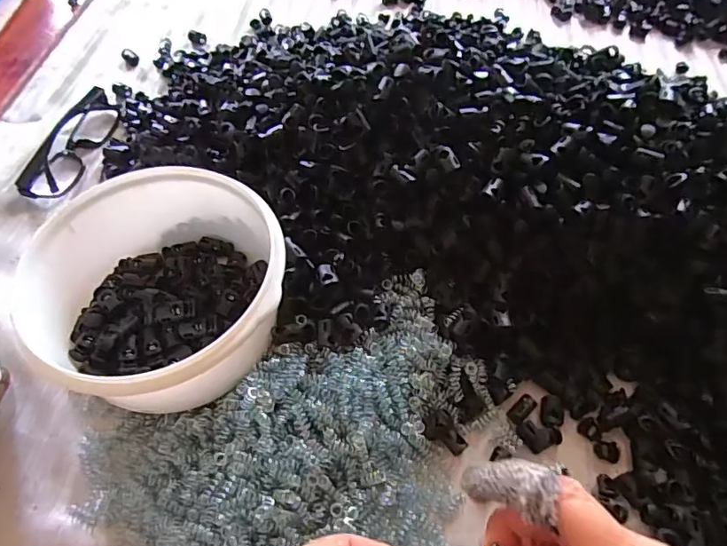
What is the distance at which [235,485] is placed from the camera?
0.918 feet

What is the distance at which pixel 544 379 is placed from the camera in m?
0.35

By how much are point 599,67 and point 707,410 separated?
266 mm

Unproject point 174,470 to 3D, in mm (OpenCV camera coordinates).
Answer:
(-114, 119, 287)

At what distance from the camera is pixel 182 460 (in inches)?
11.44

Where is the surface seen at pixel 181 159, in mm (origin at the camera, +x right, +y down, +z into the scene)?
(-152, -93, 403)

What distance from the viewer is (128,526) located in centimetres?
27.4

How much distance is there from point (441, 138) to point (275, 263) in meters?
0.15

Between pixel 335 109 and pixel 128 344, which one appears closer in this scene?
pixel 128 344

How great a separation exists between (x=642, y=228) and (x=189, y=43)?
19.53 inches

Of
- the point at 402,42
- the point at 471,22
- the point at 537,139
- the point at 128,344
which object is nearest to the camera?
the point at 128,344

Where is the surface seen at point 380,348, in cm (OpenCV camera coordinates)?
(1.0, 5.0, 32.4)

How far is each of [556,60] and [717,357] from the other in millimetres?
245

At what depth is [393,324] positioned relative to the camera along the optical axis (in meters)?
0.34

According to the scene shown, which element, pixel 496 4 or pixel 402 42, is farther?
pixel 496 4

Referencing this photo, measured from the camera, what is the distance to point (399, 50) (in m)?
0.39

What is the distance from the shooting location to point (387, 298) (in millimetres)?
348

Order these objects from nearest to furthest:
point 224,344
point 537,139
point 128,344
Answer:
point 224,344
point 128,344
point 537,139

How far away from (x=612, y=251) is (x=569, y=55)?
0.17m

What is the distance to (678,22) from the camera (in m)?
0.61

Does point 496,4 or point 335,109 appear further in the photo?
point 496,4

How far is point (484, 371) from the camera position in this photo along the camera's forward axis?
338 mm

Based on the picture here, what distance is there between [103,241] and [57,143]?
17.0 cm
